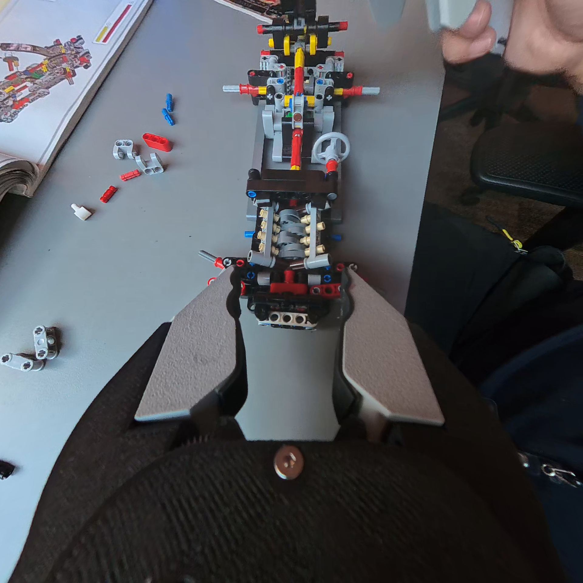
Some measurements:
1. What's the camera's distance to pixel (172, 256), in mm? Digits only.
188
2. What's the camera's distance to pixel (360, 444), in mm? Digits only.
53
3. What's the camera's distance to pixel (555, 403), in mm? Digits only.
167
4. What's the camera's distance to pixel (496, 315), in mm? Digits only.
253
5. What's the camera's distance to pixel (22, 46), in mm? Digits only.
250
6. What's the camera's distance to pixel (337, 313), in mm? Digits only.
174
